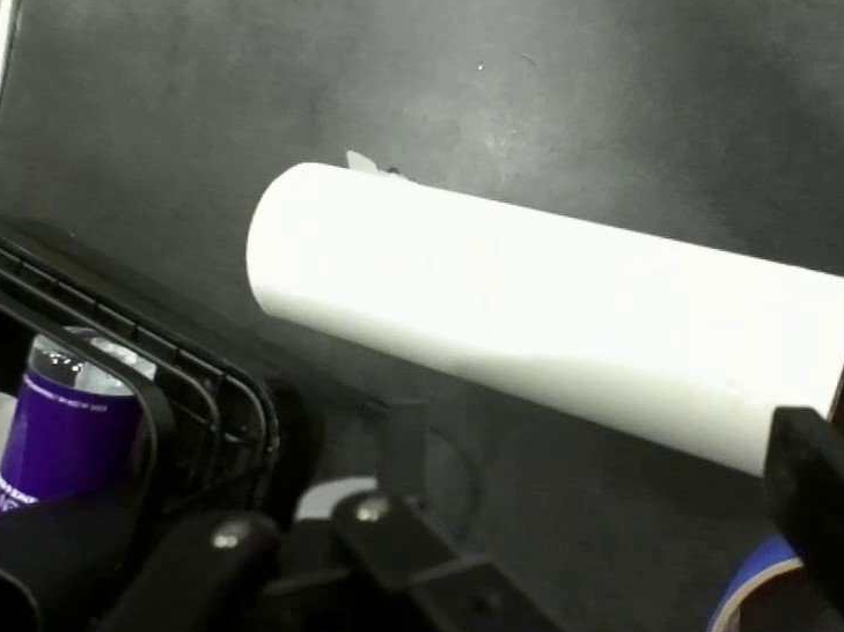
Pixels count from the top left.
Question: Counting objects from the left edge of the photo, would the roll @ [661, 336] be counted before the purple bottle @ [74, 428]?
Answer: no

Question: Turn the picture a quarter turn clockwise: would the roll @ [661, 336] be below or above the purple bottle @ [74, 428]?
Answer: below

